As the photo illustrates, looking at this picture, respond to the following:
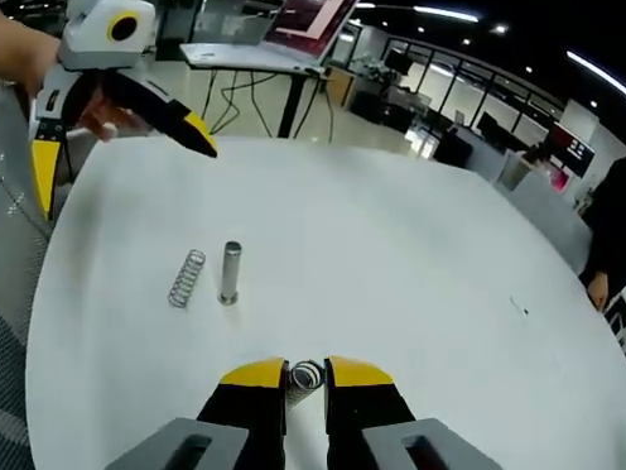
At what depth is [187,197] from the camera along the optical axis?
0.287 meters

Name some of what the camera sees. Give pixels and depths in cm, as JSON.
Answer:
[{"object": "spring", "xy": [306, 383], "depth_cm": 11.5}]

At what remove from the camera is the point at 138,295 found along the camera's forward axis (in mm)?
177

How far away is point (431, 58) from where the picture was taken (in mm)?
4536

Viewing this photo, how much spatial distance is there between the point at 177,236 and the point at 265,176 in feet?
0.575

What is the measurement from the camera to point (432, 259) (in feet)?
1.122

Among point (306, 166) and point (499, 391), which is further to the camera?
point (306, 166)

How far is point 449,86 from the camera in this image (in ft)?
14.741

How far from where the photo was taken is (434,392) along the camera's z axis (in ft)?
0.614

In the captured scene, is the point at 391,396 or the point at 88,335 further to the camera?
the point at 88,335

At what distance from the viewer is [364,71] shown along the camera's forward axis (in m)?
4.460

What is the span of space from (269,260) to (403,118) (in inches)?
205.29

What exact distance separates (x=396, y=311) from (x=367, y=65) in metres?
5.463

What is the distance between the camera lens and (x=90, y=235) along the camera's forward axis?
19.8 cm

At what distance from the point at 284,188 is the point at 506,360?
37.1 centimetres

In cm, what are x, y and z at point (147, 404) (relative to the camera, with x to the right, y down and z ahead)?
(-10.4, 10.8, 11.9)

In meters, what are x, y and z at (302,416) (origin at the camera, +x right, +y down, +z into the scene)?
(-0.006, 0.121, 0.150)

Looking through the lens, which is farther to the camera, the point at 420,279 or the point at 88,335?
the point at 420,279
